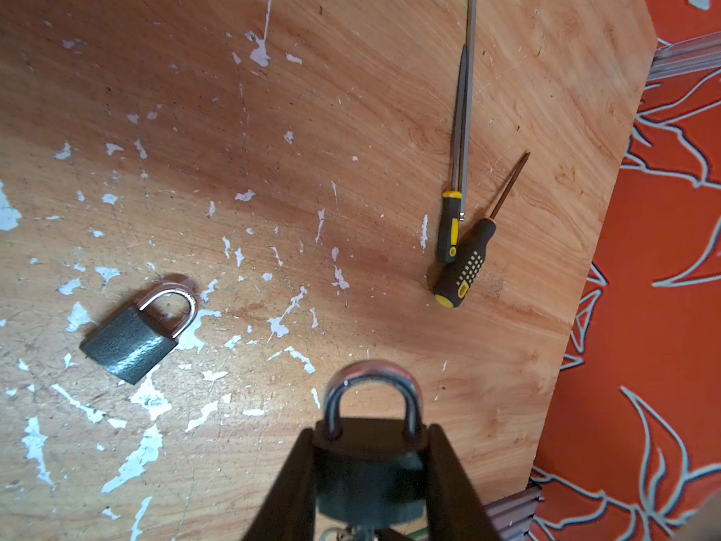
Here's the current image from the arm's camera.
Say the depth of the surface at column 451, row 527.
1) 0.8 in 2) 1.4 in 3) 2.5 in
3
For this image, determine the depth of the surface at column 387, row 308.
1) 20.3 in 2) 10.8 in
2
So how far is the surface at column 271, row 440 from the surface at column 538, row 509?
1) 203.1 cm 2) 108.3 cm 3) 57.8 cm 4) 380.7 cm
3
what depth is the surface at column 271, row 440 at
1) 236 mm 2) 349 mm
1
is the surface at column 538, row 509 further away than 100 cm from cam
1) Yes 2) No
2
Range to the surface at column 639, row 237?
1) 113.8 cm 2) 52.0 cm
2
